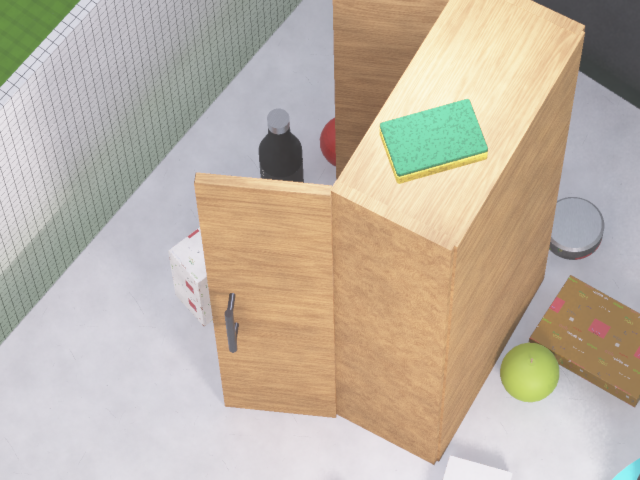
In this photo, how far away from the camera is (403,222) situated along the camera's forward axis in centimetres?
267.1

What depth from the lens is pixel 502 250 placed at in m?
2.948

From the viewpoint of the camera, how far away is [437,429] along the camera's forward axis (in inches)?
124.24

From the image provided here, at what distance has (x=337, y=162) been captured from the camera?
3.276 meters

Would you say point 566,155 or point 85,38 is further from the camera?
point 566,155

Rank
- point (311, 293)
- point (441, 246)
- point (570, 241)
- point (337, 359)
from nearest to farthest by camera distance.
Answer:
1. point (441, 246)
2. point (311, 293)
3. point (337, 359)
4. point (570, 241)

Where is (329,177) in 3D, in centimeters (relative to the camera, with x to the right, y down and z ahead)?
(1.4, -8.9, 346.2)

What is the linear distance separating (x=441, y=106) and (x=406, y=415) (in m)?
0.598

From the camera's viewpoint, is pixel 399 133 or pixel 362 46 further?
pixel 362 46

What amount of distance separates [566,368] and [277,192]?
777 millimetres

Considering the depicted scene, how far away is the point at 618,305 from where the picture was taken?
3.336 m

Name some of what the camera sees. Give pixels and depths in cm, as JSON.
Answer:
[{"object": "bottle", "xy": [280, 150], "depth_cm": 328.8}, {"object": "box", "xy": [594, 338], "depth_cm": 331.5}]

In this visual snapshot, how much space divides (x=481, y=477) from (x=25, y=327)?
665mm

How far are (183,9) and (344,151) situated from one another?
1.199 feet

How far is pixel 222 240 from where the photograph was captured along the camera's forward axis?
282.5 cm

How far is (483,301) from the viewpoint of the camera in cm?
299.5

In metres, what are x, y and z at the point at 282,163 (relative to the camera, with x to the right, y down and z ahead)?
(-0.051, -0.104, 3.305)

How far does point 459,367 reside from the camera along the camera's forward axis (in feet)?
10.044
